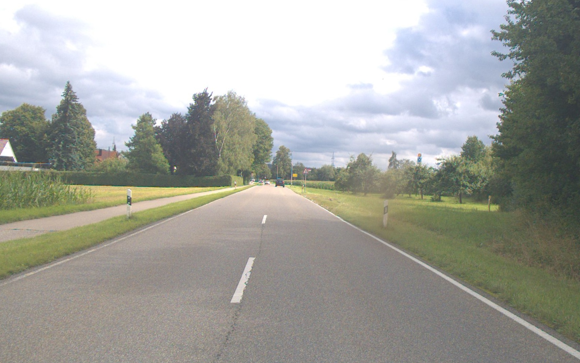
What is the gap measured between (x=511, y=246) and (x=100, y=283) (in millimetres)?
9564

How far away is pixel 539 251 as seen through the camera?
474 inches

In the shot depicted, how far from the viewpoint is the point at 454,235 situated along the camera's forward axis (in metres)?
18.0

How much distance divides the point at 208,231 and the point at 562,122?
956cm

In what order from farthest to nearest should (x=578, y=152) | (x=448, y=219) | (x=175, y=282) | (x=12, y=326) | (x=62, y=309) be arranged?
(x=448, y=219) > (x=578, y=152) > (x=175, y=282) > (x=62, y=309) > (x=12, y=326)

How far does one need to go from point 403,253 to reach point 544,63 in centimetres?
527

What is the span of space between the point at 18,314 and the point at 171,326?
6.13 ft

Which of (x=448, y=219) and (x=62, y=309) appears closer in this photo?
(x=62, y=309)

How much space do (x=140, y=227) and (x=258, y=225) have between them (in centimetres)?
348

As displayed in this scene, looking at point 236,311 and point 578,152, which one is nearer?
point 236,311

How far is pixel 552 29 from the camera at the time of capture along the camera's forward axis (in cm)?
1202

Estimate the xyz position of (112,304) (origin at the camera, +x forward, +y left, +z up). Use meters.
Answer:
(7.14, 2.14, -1.42)

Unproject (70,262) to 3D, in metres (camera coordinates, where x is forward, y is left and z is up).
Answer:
(10.48, 3.89, -1.36)

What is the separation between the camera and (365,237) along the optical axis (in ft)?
50.8

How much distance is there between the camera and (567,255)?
35.5 ft

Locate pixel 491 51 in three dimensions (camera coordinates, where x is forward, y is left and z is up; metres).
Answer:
(17.61, -6.21, 3.80)

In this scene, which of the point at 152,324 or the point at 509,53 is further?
the point at 509,53

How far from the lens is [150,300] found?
7.41m

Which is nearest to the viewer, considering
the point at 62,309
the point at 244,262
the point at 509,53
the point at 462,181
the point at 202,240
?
the point at 62,309

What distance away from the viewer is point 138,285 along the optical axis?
842cm

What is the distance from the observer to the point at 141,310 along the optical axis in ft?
22.3

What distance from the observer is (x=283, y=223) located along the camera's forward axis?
1902 centimetres

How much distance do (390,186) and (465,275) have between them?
212 feet
